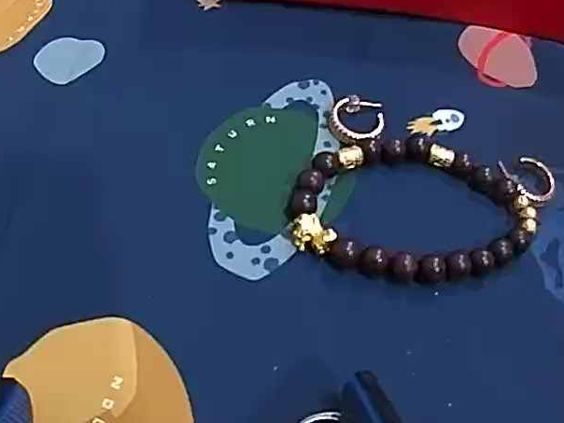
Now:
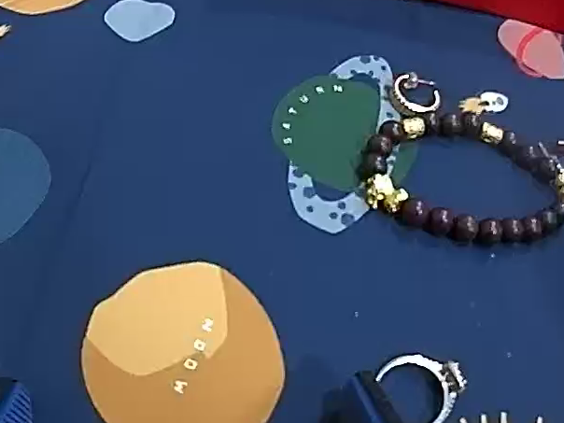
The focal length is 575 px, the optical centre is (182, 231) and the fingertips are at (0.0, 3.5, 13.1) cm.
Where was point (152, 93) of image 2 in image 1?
[75, 140]
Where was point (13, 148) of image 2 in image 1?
out of view
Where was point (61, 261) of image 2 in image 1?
out of view
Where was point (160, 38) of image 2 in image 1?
[87, 79]
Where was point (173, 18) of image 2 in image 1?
[102, 56]
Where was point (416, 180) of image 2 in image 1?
[352, 216]
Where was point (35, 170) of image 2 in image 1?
out of view
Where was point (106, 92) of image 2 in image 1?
[29, 142]
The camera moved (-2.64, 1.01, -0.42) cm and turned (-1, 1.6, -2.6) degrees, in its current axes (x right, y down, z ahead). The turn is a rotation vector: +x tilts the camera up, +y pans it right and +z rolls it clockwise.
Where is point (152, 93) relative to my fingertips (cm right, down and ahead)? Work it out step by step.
In image 1: (75, 140)
Lens distortion: small
Without the rotation = (75, 140) rotated by (1, -1.6, 2.6) degrees = (62, 124)
Disparity in x = 62 − 152 = -90 px
Pixels from centre = 62 − 182 = -120 px
Depth = (focal length × move right − pixels from centre × move ahead) ÷ disparity = (575 × (-2.64) − (-120) × (-0.42)) ÷ (-90) = (-1518 − 50.4) ÷ (-90) = -1568.4 ÷ (-90) = 17.4 cm
Right of the camera = (x − centre x) × depth ÷ focal length = (152 − 182) × 17.4 ÷ 575 = -0.9 cm
Down from the camera = (y − centre y) × depth ÷ focal length = (93 − 231) × 17.4 ÷ 575 = -4.2 cm
From the fingertips = (right, down, depth) − fingertips = (-0.9, -4.2, 17.4) − (0.0, 3.5, 13.1) = (-0.9, -7.7, 4.3) cm
Between the fingers? no
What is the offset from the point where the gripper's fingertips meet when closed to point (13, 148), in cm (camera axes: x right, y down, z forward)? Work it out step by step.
In image 1: out of view, so can't triangulate
Depth by eye ≈ 15.8 cm
Right of the camera ≈ -4.8 cm
Down from the camera ≈ -2.4 cm
From the fingertips = (right, down, depth) − fingertips = (-4.8, -2.4, 15.8) − (0.0, 3.5, 13.1) = (-4.8, -5.9, 2.7) cm
Between the fingers? no
